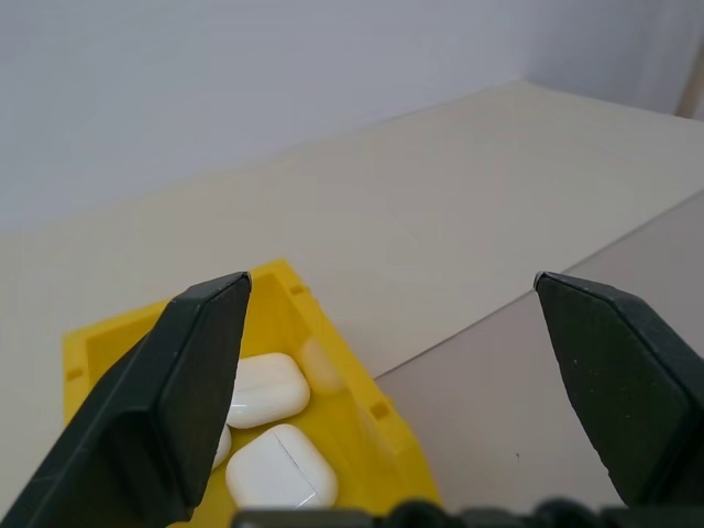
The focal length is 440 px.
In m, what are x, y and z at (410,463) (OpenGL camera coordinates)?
(0.021, -0.069, -0.152)

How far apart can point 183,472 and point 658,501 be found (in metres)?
0.07

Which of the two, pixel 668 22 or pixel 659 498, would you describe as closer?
pixel 659 498

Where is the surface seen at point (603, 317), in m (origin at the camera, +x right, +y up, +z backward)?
(0.045, -0.009, -0.077)

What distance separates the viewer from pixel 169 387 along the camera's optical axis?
61 mm

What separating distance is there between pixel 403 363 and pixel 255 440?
101 mm

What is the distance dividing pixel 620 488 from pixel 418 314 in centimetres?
23.5

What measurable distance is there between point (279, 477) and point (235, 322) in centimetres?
13.5

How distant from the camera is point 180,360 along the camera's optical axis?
0.211 feet

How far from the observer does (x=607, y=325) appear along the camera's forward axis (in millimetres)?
76

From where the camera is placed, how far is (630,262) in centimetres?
34.2

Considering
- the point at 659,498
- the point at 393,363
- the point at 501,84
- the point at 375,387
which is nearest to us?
the point at 659,498

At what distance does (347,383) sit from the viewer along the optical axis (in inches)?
6.88

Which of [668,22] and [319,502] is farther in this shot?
[668,22]

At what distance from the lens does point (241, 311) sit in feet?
0.31

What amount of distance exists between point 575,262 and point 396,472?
26.3 centimetres

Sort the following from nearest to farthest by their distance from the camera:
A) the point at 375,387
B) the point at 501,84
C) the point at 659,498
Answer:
the point at 659,498 < the point at 375,387 < the point at 501,84

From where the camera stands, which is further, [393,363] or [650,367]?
[393,363]

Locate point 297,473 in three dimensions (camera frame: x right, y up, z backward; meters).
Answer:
(-0.025, -0.094, -0.196)

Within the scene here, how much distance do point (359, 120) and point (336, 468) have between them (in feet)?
1.61

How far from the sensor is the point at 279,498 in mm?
188

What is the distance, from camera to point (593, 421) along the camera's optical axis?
0.08 meters

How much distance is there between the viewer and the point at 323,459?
8.15 inches
